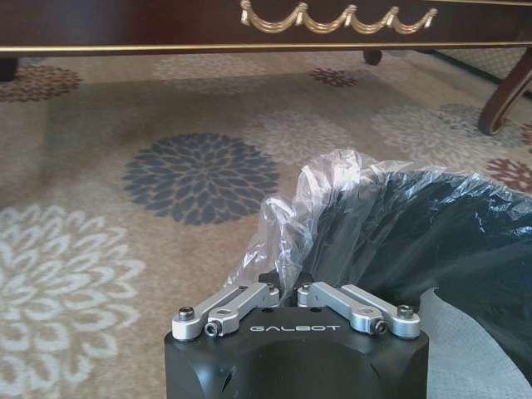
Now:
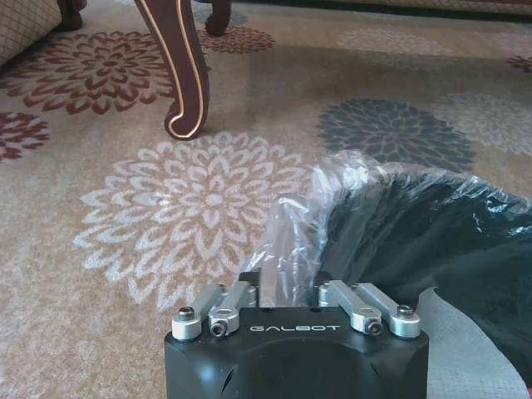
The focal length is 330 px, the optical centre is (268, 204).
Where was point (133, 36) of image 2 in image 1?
out of view
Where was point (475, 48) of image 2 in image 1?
[285, 64]
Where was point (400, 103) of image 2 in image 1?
[213, 134]
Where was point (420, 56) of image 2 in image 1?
[235, 78]
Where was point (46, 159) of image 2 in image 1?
out of view
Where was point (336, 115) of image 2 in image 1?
[146, 161]
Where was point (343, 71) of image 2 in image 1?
[157, 106]
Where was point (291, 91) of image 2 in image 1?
[96, 139]
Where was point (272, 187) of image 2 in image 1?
[66, 266]
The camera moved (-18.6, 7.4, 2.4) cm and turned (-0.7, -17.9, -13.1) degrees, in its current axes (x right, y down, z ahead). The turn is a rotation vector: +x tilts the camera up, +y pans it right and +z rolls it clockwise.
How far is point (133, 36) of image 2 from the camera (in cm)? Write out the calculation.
Match in image 1: out of view, so can't triangulate
Depth: about 116.0 cm
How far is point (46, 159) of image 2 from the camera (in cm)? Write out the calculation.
Match in image 1: out of view, so can't triangulate
Depth: about 65.1 cm
